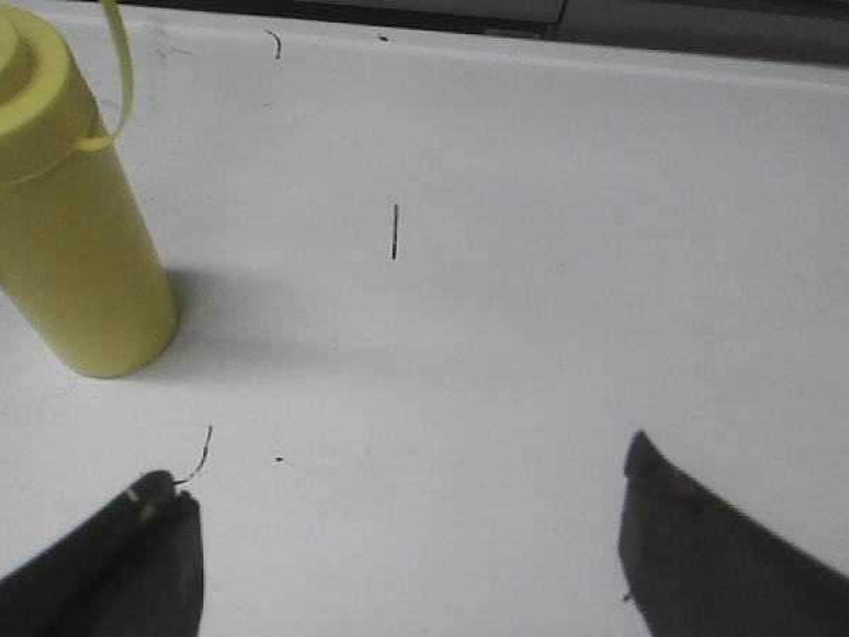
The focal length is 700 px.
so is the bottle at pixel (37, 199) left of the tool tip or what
yes
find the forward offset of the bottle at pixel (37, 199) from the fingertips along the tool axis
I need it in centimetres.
13.0 centimetres more.
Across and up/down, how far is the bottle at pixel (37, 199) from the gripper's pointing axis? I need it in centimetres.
It's 11.9 centimetres left and 2.8 centimetres up in the gripper's frame.
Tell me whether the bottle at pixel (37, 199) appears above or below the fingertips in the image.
In the image, the bottle at pixel (37, 199) is above the fingertips.
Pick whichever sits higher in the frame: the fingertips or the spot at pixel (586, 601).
The fingertips are higher in the frame.
